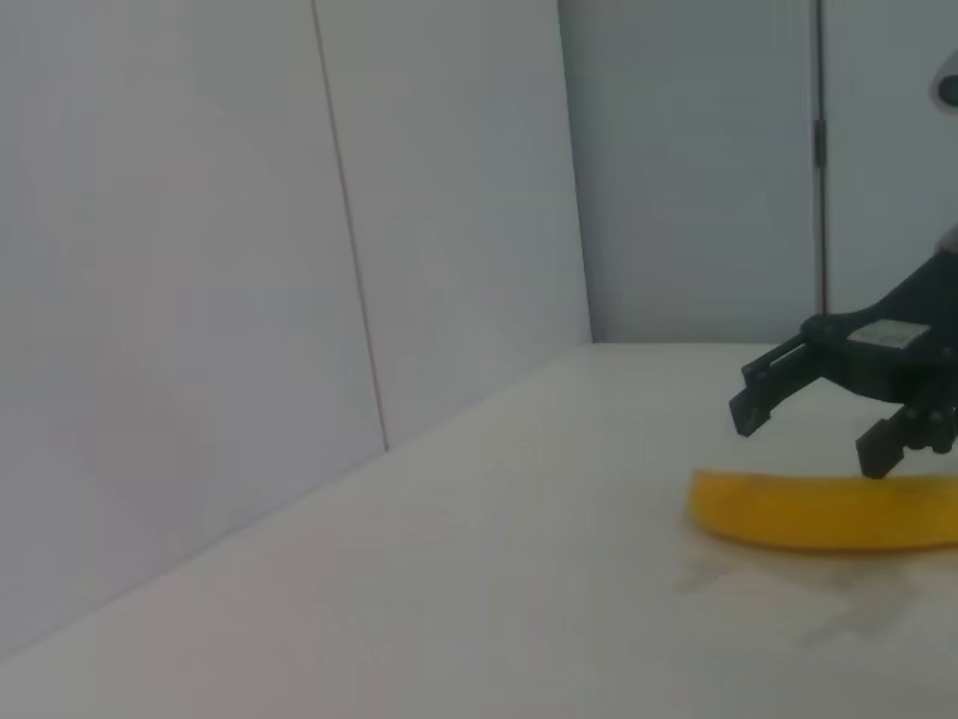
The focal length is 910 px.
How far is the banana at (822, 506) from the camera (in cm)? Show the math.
Physical size: about 3.9 cm
Edge pixels: (821, 552), (823, 477)
Size in the image = sqrt((823 - 821)^2 + (552 - 477)^2) = 75 px
Distance = focal length * physical size / size in the image = 910 * 3.9 / 75 = 47.3 cm
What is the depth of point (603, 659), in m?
0.408
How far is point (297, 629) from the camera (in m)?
0.477
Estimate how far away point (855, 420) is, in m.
0.657
